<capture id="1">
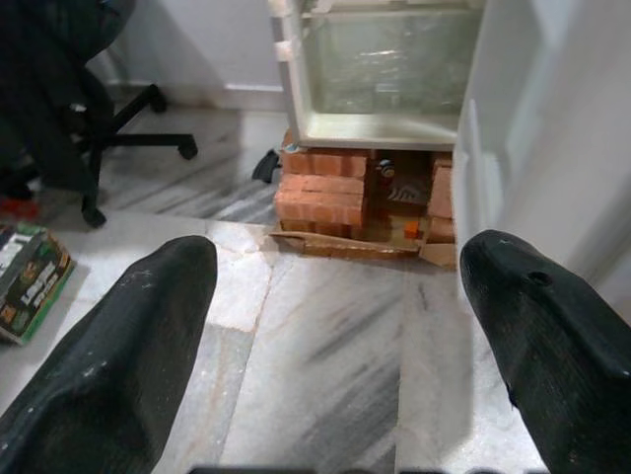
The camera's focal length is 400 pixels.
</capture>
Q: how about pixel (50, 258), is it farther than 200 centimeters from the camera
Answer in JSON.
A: {"estimate": false}
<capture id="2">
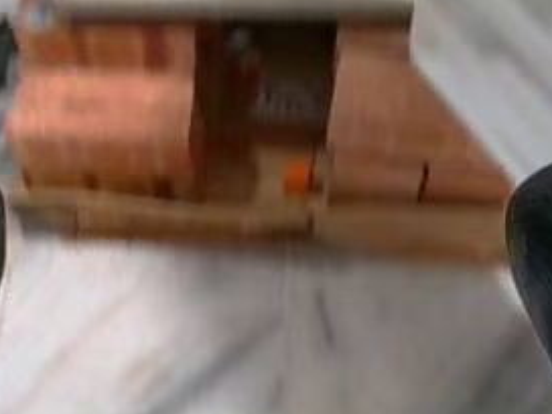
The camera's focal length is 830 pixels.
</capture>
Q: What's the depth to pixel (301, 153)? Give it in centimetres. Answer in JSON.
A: {"estimate_cm": 100.1}
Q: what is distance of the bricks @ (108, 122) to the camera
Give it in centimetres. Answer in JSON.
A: {"estimate_cm": 87.9}
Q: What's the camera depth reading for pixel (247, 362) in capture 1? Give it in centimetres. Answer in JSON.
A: {"estimate_cm": 82.8}
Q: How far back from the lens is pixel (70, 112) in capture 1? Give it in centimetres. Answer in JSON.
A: {"estimate_cm": 82.9}
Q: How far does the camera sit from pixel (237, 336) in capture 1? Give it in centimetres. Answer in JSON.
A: {"estimate_cm": 86.6}
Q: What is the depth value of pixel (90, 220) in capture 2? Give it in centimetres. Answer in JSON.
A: {"estimate_cm": 92.3}
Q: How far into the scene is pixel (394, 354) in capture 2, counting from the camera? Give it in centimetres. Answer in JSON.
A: {"estimate_cm": 86.6}
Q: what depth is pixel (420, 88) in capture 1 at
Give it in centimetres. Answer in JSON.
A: {"estimate_cm": 84.4}
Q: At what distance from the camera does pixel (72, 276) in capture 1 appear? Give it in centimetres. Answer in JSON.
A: {"estimate_cm": 101.6}
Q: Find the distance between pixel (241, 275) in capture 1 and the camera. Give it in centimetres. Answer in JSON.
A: {"estimate_cm": 96.3}
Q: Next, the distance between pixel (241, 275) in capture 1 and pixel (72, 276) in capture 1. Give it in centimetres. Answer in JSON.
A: {"estimate_cm": 44.1}
